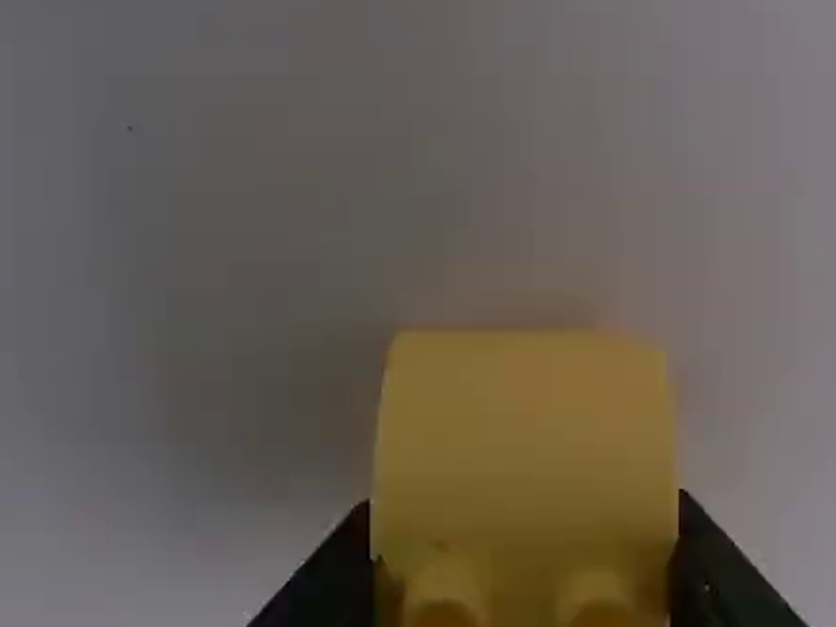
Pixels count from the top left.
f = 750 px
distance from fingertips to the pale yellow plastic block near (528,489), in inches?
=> 0.8 inches
